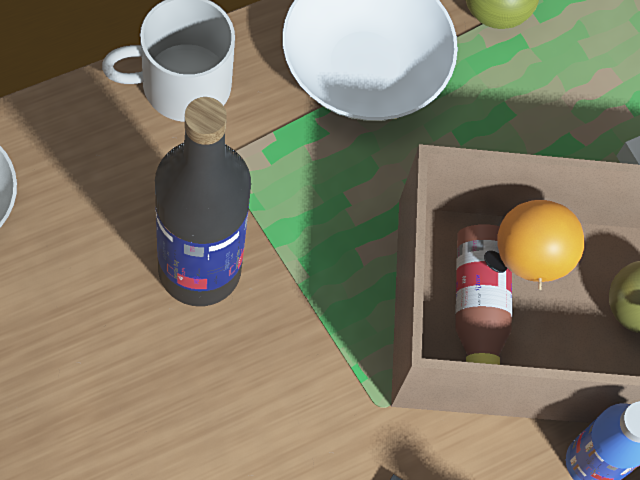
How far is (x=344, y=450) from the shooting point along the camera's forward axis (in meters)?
1.24

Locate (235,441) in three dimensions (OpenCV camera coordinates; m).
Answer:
(-0.073, 0.175, 1.231)

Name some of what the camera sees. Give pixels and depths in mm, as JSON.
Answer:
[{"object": "coin", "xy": [494, 261], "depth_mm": 1249}, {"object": "mug", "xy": [180, 50], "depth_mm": 1367}]

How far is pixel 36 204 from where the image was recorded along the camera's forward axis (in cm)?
129.7

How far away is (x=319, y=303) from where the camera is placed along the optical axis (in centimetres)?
128.3

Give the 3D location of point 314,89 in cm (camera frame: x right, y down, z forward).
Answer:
(-0.5, -14.3, 134.4)

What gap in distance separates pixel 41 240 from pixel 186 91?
188 mm

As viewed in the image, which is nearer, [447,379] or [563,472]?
[447,379]

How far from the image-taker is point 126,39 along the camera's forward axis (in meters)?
2.20

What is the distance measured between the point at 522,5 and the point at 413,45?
112 millimetres

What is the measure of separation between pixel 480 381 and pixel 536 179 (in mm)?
199

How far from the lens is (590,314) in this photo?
51.20 inches

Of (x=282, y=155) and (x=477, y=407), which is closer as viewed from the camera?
(x=477, y=407)

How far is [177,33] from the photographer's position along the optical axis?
1.35 m

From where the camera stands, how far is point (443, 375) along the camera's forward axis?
115.9cm

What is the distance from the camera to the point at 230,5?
7.336 ft

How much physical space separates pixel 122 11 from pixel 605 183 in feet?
3.79

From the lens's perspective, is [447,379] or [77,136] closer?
[447,379]
